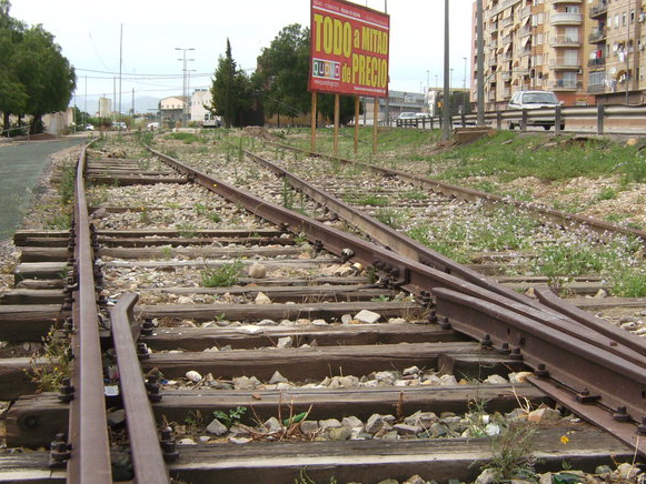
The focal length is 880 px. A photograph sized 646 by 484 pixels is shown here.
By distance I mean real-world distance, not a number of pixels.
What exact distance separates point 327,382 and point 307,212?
254 inches

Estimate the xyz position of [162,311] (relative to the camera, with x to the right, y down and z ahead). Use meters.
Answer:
(-0.93, 0.40, 5.15)

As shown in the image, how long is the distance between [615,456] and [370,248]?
144 inches

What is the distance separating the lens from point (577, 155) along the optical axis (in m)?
16.3

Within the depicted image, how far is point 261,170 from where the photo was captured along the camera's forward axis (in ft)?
56.8

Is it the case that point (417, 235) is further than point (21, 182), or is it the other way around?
point (21, 182)

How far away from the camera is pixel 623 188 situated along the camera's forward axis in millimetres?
12661

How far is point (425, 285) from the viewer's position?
5.68 metres

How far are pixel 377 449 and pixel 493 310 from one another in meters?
1.54

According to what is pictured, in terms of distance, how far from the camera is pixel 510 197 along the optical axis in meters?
12.3

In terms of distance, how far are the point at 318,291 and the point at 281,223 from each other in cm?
321

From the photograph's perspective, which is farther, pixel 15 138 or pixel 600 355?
pixel 15 138

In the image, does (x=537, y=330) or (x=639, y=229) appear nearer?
(x=537, y=330)

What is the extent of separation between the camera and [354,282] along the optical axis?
245 inches

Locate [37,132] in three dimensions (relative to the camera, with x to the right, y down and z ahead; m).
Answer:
(-25.68, -9.84, 80.38)

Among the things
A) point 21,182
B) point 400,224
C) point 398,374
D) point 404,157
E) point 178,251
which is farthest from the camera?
point 404,157

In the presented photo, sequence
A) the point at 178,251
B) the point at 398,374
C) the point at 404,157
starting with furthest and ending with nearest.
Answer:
the point at 404,157
the point at 178,251
the point at 398,374

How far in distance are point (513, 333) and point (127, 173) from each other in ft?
41.2

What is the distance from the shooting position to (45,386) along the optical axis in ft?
11.9

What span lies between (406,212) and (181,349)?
6.14 metres

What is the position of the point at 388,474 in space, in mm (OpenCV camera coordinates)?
(222, 788, 2978)

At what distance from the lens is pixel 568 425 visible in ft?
11.3

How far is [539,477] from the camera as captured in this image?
299 centimetres
